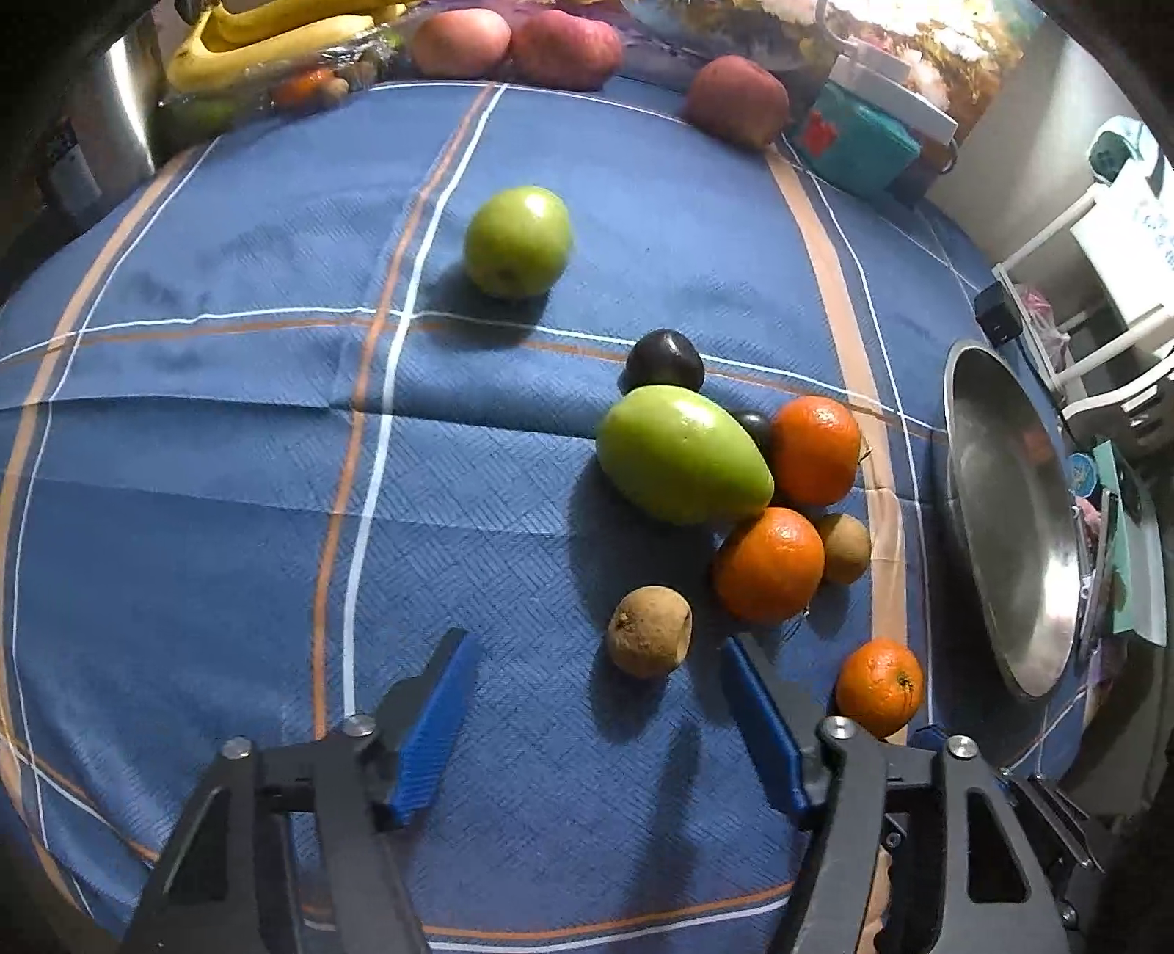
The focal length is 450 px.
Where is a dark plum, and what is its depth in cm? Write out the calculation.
Location: (664, 360)
Opposite edges: (625, 362), (701, 359)
Apparent size = sqrt((701 - 625)^2 + (362 - 359)^2) = 76 px
Actual size ≈ 2.6 cm
Depth = focal length * actual size / apparent size = 450 * 2.6 / 76 = 15.4 cm
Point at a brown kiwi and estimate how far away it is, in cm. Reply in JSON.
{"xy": [650, 630], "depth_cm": 11.5}
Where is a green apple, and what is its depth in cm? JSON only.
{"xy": [517, 241], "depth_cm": 12.4}
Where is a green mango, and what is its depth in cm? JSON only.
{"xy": [682, 456], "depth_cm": 11.7}
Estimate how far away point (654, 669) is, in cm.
11.9
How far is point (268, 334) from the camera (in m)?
0.125
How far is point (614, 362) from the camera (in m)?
0.155
